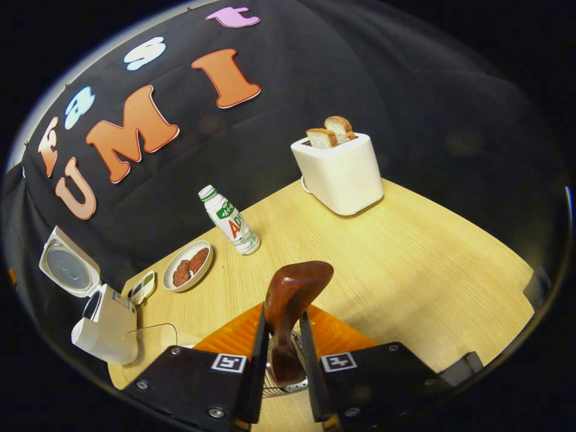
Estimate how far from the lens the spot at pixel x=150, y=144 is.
Around 0.508 m.
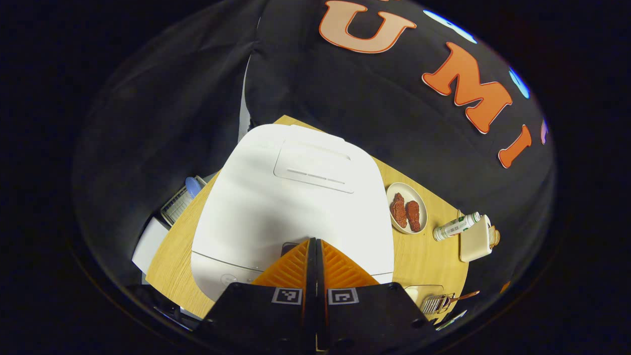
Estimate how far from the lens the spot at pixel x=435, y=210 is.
Around 0.556 m.
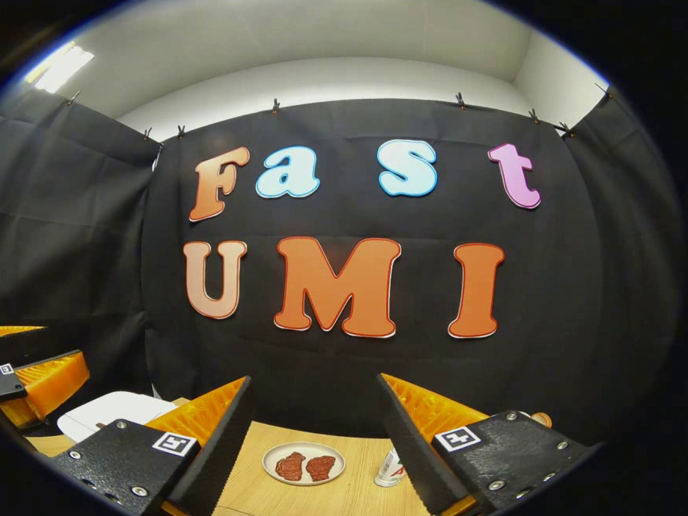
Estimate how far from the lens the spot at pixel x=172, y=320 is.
Around 0.779 m.
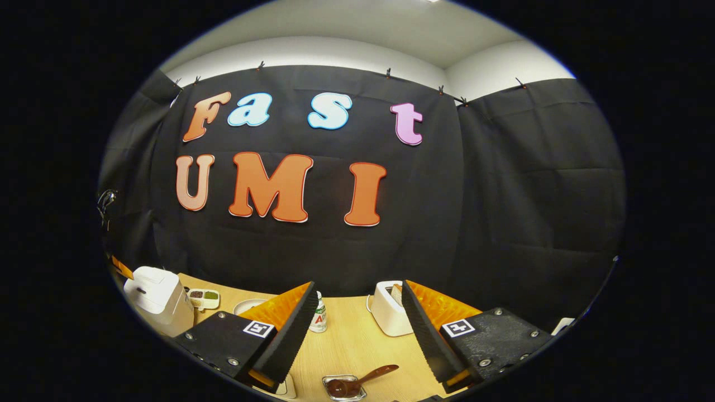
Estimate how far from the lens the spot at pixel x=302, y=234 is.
Around 0.723 m.
